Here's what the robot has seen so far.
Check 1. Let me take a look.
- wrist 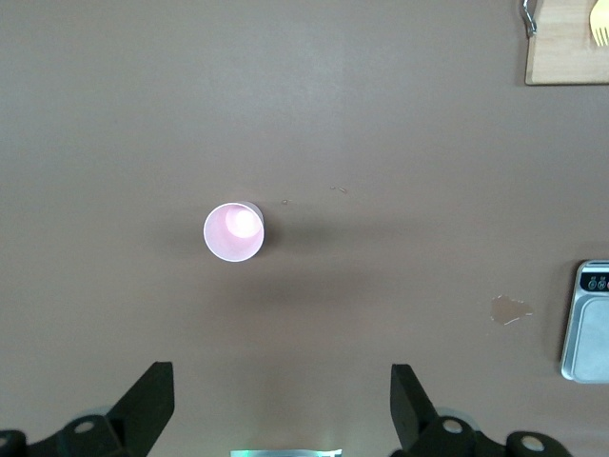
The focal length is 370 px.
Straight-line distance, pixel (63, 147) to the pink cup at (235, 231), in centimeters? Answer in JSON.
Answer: {"value_cm": 26.9}
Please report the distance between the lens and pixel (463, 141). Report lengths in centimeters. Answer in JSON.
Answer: {"value_cm": 52.4}
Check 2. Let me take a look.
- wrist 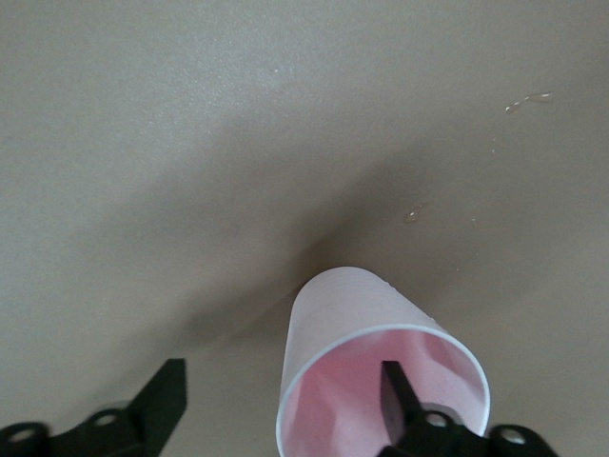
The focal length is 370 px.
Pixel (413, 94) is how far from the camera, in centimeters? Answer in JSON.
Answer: {"value_cm": 17.9}
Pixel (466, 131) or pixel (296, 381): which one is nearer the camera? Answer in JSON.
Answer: {"value": "pixel (296, 381)"}
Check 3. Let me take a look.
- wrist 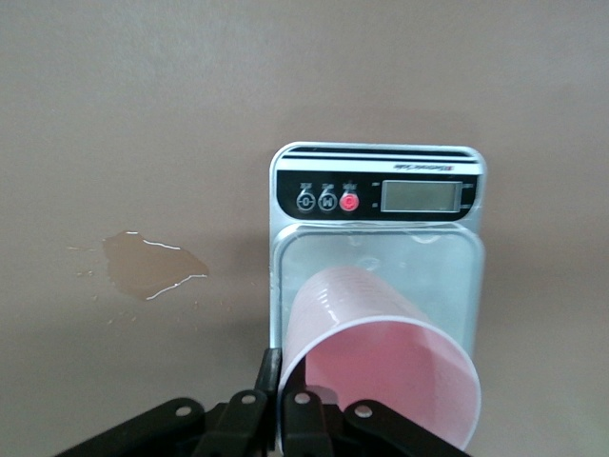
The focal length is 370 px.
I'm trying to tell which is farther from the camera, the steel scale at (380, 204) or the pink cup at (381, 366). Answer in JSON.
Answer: {"value": "steel scale"}
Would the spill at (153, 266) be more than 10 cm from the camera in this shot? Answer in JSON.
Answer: {"value": true}
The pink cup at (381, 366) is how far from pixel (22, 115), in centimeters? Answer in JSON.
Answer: {"value_cm": 26.9}
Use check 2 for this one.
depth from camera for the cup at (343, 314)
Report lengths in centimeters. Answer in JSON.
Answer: {"value_cm": 13.2}
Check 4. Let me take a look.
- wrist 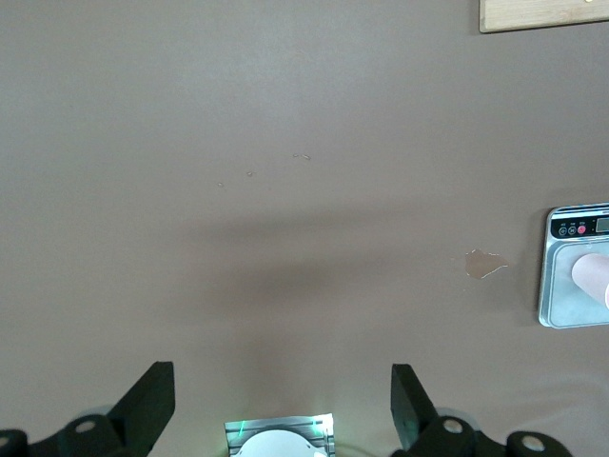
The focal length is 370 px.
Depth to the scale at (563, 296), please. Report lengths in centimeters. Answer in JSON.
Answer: {"value_cm": 58.1}
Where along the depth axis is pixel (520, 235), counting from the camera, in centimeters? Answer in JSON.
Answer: {"value_cm": 58.1}
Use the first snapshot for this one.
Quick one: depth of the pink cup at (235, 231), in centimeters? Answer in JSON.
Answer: {"value_cm": 55.0}
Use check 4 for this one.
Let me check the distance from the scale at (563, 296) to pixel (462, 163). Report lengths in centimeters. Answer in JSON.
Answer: {"value_cm": 27.2}
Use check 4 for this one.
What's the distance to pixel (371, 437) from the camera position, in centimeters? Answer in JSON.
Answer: {"value_cm": 68.2}
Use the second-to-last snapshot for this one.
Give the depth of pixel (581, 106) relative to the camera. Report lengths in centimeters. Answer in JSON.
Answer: {"value_cm": 26.9}
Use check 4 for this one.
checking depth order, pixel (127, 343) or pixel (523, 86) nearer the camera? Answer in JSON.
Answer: {"value": "pixel (523, 86)"}
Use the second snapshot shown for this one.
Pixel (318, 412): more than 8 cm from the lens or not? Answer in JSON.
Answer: {"value": true}
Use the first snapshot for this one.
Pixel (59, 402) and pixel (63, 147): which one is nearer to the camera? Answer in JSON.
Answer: {"value": "pixel (63, 147)"}
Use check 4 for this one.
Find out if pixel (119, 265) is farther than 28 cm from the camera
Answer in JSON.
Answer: {"value": true}
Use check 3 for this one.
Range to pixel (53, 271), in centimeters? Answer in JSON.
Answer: {"value_cm": 26.0}
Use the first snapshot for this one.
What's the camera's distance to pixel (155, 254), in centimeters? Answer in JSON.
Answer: {"value_cm": 55.8}
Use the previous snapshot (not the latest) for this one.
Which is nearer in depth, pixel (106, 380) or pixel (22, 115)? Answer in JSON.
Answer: {"value": "pixel (22, 115)"}
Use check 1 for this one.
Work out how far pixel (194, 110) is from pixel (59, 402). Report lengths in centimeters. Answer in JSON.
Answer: {"value_cm": 53.4}
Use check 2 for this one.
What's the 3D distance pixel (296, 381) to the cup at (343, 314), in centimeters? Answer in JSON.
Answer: {"value_cm": 2.8}
